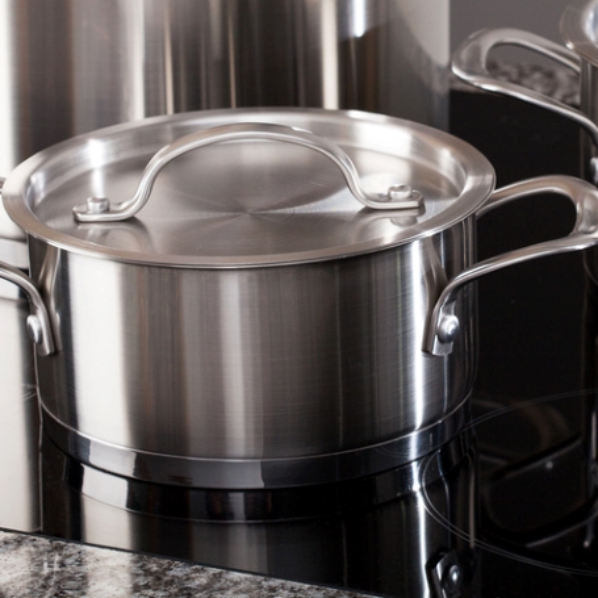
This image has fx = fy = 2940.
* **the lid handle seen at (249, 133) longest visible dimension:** 4.5 inches
